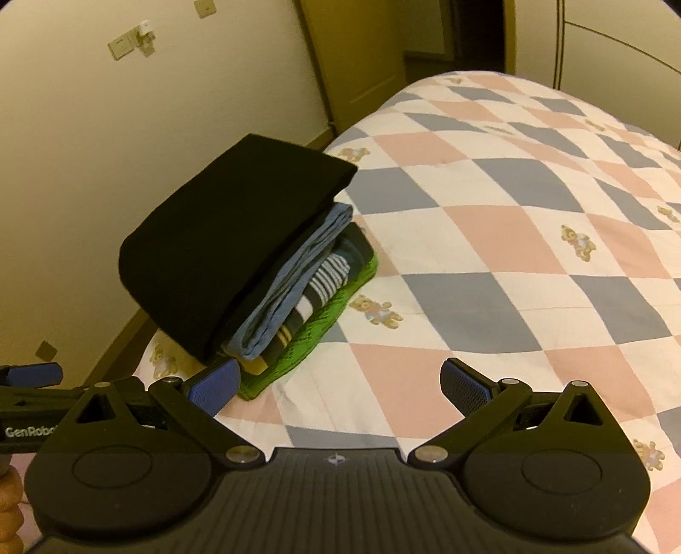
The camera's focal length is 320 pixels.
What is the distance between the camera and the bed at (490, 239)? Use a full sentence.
Measured from the camera, the bed at (490, 239) is 18.1 inches away.
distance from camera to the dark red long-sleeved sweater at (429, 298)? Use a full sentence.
This photo doesn't show any dark red long-sleeved sweater.
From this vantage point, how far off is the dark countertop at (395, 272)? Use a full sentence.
I can't answer that: there isn't a dark countertop in the photo.
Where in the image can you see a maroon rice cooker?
This photo doesn't show any maroon rice cooker.
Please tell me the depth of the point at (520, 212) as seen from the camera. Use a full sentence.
The distance between the camera and the point at (520, 212) comes out to 18.1 inches.
